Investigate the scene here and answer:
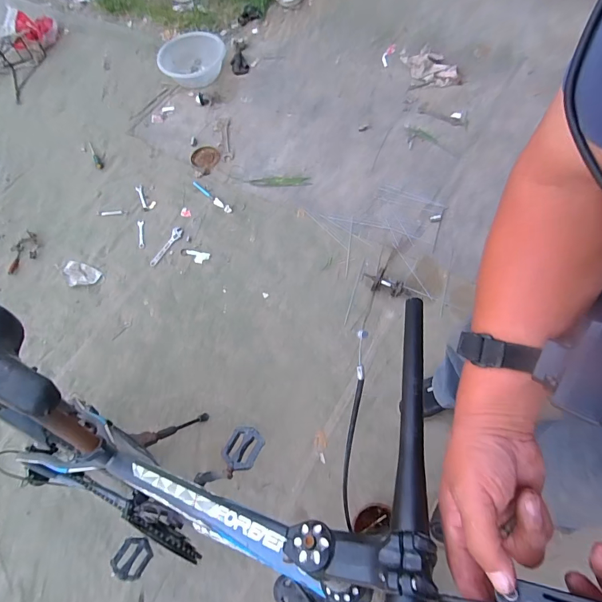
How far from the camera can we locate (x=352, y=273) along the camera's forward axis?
51.97 inches

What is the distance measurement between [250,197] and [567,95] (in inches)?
54.66

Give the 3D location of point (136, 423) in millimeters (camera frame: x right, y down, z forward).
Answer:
(-518, 387, 1143)

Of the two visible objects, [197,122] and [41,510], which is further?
[197,122]

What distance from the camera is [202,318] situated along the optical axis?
1.282 metres

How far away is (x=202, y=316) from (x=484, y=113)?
1.486 meters

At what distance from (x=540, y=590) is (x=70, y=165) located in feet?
6.626

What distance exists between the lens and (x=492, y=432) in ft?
0.952

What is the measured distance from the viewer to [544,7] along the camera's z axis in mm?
1676

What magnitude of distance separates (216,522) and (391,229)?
1.194m

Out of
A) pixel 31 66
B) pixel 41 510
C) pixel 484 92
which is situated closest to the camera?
pixel 41 510

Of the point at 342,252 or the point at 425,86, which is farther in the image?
the point at 425,86

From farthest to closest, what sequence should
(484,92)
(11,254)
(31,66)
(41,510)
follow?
(31,66)
(484,92)
(11,254)
(41,510)

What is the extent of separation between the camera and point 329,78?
6.022ft

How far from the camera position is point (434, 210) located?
4.669ft

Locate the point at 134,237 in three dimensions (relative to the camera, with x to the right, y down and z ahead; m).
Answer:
(-0.675, -0.256, 1.469)

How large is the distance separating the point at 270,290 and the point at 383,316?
1.355 ft

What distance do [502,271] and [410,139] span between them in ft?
4.929

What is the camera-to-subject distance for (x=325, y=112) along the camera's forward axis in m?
1.740

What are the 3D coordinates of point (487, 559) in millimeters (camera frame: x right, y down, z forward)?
(129, 178, 250)

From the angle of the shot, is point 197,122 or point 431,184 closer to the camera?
point 431,184

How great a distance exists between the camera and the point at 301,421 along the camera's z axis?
44.29 inches

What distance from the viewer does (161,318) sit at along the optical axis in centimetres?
128.9
